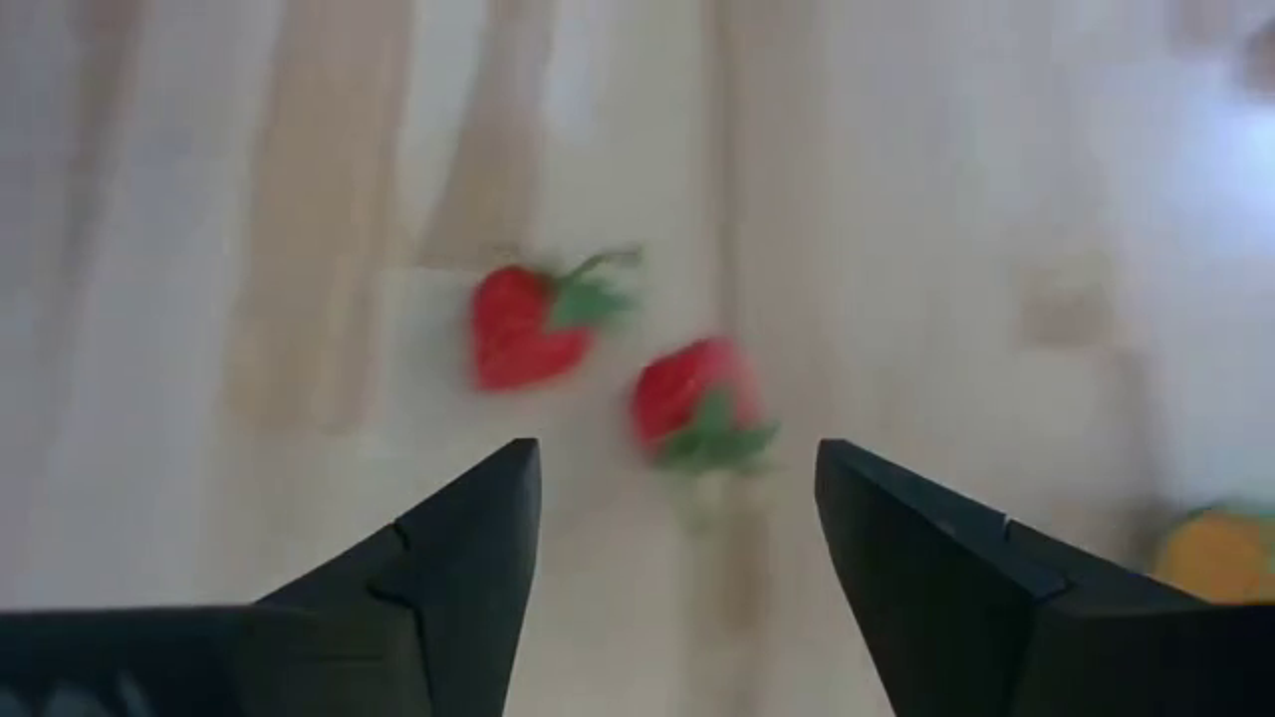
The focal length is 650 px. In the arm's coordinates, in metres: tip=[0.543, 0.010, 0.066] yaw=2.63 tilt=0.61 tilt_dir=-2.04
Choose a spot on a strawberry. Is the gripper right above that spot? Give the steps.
Strawberry: pixel (538, 311)
Spot straight below the gripper: (683, 490)
Error right in the picture ≈ -0.037 m
Error up in the picture ≈ 0.043 m
Picture right, in the arm's axes = (cos(yaw), sin(yaw)) = (cos(2.63), sin(2.63)) = (-0.872, 0.490)
Picture up, in the arm's axes = (-sin(yaw), cos(yaw)) = (-0.490, -0.872)
Move = error right × picture right + error up × picture up = -0.037 × (-0.872, 0.490) + 0.043 × (-0.490, -0.872) = (0.011, -0.056) m
Target = tip + move = (0.543, 0.010) + (0.011, -0.056) = (0.554, -0.046) m
Distance to move = √(0.011² + (-0.056)²) = 0.057 m
Lined up (within 0.02 m)? 0.057 ≥ 0.02, so no
